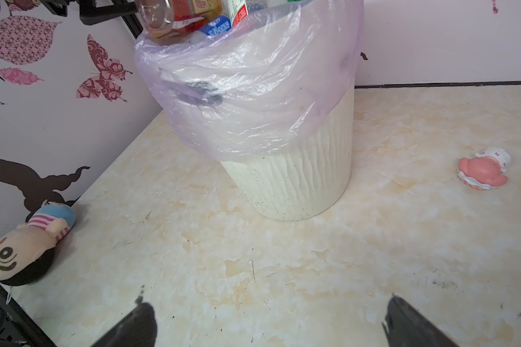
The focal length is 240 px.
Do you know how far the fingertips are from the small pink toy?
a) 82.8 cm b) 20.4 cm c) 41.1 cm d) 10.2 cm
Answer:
c
